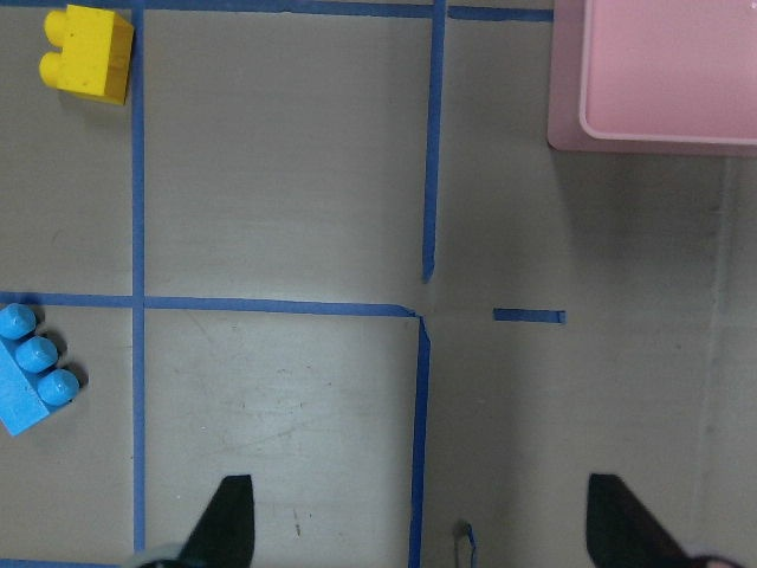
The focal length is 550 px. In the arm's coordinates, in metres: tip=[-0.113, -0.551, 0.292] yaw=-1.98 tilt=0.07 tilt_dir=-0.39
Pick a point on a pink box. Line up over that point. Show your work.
Pink box: at (655, 76)
Where the gripper would land: (400, 338)
Error right in the picture ≈ 0.206 m
Error up in the picture ≈ 0.207 m
Picture right, in the arm's axes = (cos(yaw), sin(yaw)) = (cos(-1.98), sin(-1.98)) = (-0.398, -0.917)
Picture up, in the arm's axes = (-sin(yaw), cos(yaw)) = (0.917, -0.398)
Move = error right × picture right + error up × picture up = 0.206 × (-0.398, -0.917) + 0.207 × (0.917, -0.398) = (0.108, -0.271) m
Goal = tip + move = (-0.113, -0.551) + (0.108, -0.271) = (-0.005, -0.822) m
Distance to move = √(0.108² + (-0.271)²) = 0.292 m
Lined up to begin with (within 0.02 m)? 0.292 ≥ 0.02, so no
